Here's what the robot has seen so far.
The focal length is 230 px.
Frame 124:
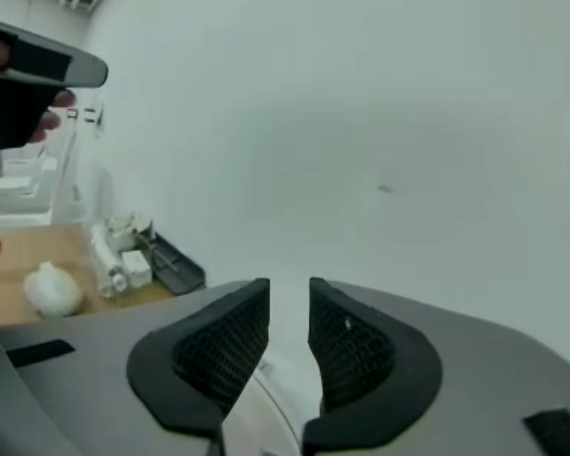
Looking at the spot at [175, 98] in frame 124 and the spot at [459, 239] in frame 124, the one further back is the spot at [175, 98] in frame 124.
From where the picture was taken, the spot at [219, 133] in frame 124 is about five hundred nineteen millimetres away.
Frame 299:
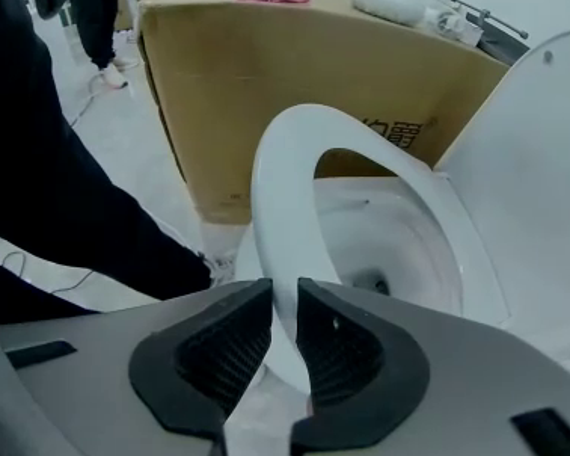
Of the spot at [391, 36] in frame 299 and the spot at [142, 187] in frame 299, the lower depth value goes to the spot at [391, 36] in frame 299.
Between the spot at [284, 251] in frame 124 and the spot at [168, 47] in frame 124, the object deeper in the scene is the spot at [168, 47] in frame 124.
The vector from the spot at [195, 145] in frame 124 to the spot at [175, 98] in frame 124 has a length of two hundred fifteen millimetres.
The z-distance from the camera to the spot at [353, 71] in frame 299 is three hundred twenty-three millimetres.
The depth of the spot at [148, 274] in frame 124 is six hundred eleven millimetres.
